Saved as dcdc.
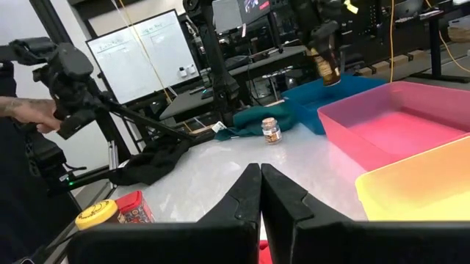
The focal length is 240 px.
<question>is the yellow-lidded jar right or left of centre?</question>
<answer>left</answer>
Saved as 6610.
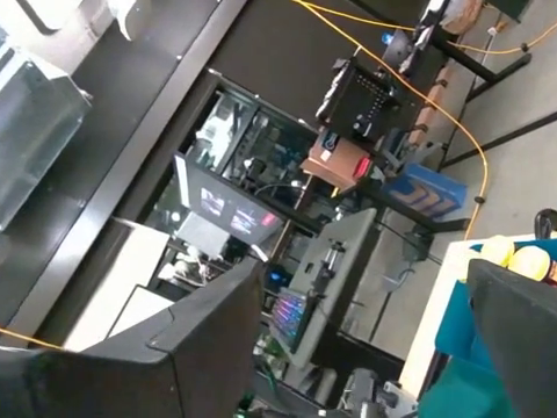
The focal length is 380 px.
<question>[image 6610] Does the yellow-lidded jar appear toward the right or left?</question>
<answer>right</answer>
